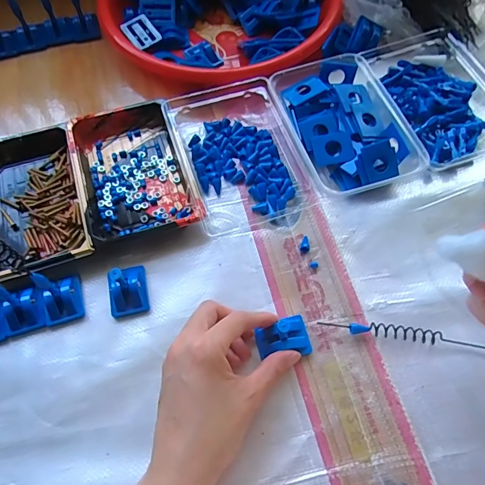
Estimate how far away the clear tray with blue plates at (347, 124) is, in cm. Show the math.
Endpoints: (306, 64), (380, 186)
Actual span ≈ 14.9 cm
Span in the image = √((380 - 306)² + (186 - 64)²) = 143 px
Focal length ≈ 410 px
Distance from the camera = focal length · actual span / span in the image = 410 · 14.9 / 143 = 42.7 cm
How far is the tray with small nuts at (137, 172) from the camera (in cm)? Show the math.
Endpoints: (118, 109), (146, 230)
Actual span ≈ 12.7 cm
Span in the image = √((146 - 118)² + (230 - 109)²) = 124 px
Distance from the camera = focal length · actual span / span in the image = 410 · 12.7 / 124 = 42.0 cm
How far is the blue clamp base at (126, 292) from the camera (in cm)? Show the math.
Endpoints: (125, 268), (131, 315)
Actual span ≈ 4.2 cm
Span in the image = √((131 - 125)² + (315 - 268)²) = 47 px
Distance from the camera = focal length · actual span / span in the image = 410 · 4.2 / 47 = 36.6 cm
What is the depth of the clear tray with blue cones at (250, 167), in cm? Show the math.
Endpoints: (225, 87), (272, 229)
Actual span ≈ 15.5 cm
Span in the image = √((272 - 225)² + (229 - 87)²) = 150 px
Distance from the camera = focal length · actual span / span in the image = 410 · 15.5 / 150 = 42.4 cm
